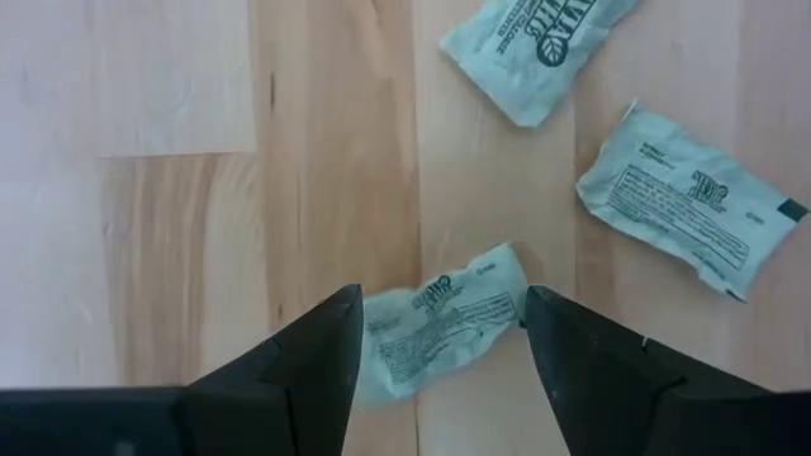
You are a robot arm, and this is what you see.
Which way is the pale sachet at (665, 188) from the fingertips, left or right, and how far (inches)?
2.4 inches right
Determine the vertical component, in the gripper camera image, of the pale sachet at (665, 188)'s offset from the gripper's pointing line. (Unit: inches)
1.1 inches up
What depth does the camera see the pale sachet at (665, 188) at (inches)?
4.5 inches
